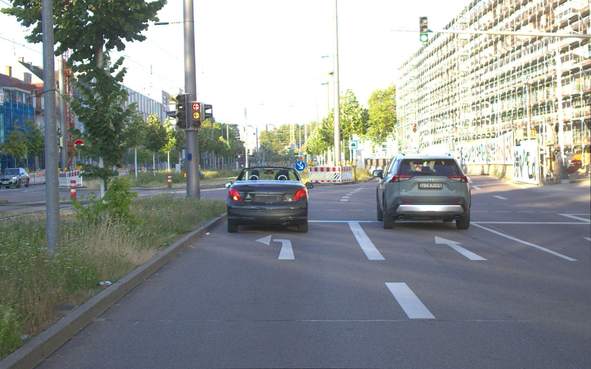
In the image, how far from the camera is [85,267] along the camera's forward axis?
11549 mm

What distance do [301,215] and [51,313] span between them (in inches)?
483

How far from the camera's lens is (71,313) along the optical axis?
9665mm

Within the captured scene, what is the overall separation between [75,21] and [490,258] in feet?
25.0

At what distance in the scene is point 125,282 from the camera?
12203 mm

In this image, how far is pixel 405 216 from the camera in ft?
71.3

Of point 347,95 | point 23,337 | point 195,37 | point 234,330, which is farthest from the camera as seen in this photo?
point 347,95

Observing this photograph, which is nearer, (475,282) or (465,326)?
(465,326)

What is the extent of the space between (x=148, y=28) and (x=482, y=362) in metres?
11.8

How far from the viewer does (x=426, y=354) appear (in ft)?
27.7

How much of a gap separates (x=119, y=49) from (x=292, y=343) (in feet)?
33.2

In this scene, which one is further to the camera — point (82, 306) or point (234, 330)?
point (82, 306)

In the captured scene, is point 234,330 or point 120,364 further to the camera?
point 234,330

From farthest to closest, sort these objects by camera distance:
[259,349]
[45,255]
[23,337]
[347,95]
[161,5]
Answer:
[347,95]
[161,5]
[45,255]
[259,349]
[23,337]

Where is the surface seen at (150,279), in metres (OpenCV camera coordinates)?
(-1.76, 1.20, 12.95)

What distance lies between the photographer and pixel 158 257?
1501 centimetres

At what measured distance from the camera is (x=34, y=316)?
29.6ft

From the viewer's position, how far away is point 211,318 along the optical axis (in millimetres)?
10285

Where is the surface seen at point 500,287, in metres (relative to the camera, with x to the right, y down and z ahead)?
(2.52, 1.29, 12.84)

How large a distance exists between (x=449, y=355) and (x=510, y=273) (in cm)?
642

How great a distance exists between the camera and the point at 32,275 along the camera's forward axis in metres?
10.6

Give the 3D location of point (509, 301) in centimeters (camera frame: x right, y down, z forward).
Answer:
(239, 132, 1164)

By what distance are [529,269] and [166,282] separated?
527 cm
